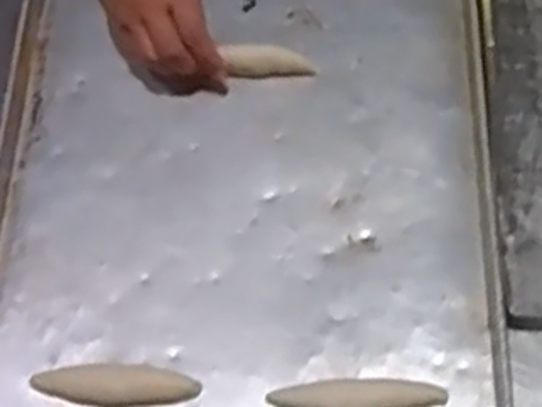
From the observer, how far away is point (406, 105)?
0.783 m

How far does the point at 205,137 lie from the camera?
792mm

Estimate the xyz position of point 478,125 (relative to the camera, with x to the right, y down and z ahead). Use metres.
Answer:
(0.166, -0.062, 0.761)

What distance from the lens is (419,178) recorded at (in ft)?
2.470

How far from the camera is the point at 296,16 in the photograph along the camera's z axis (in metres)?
0.842

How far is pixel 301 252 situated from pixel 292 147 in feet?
0.309

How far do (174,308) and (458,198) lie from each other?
230 millimetres

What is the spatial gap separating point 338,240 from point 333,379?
0.112 meters

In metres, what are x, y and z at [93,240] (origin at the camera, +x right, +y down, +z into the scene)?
(-0.134, 0.028, 0.753)

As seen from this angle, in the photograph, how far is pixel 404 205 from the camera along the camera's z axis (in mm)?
744

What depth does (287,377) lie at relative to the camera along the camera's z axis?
693 millimetres

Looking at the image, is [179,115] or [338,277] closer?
[338,277]

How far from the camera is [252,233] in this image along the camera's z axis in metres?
0.749

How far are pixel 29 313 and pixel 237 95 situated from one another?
239 mm

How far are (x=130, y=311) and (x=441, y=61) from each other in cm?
32.2

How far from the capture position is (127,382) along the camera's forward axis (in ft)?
2.255

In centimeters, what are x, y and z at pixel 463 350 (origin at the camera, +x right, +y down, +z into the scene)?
(13.7, 10.5, 68.7)

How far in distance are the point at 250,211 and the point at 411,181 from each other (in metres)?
0.128

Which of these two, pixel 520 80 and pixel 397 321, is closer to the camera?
pixel 397 321

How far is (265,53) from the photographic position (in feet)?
2.643
